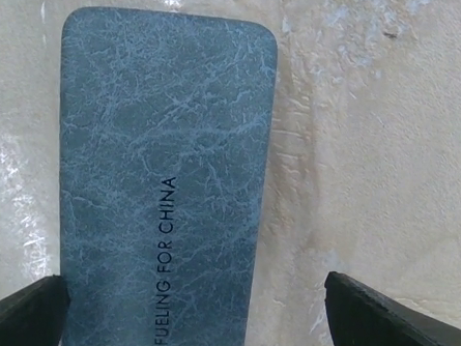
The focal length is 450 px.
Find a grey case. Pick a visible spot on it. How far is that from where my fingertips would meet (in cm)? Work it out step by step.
Where the fingertips would meet: at (192, 306), depth ≈ 14.8 cm
Grey case: at (169, 73), depth ≈ 13.4 cm
Ahead = object depth - fingertip depth = 13.4 - 14.8 = -1.4 cm
Right of the fingertips ≈ -0.7 cm
Down from the fingertips ≈ -7.2 cm
Straight-line distance = sqrt(ahead^2 + right^2 + down^2) = sqrt((-1.4)^2 + (-0.7)^2 + (-7.2)^2) = 7.4 cm
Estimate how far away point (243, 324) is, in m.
0.160
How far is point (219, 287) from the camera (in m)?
0.155
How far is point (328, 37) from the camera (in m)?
0.168
